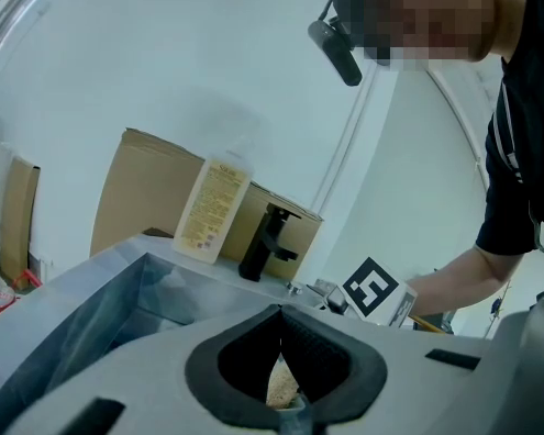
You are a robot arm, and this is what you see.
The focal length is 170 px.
larger camera distance the point at (308, 119) or the point at (233, 288) ... The point at (308, 119)
pale bottle in view ... True
the black tap camera depth ... 30 cm
depth at the point at (170, 95) ... 37 cm
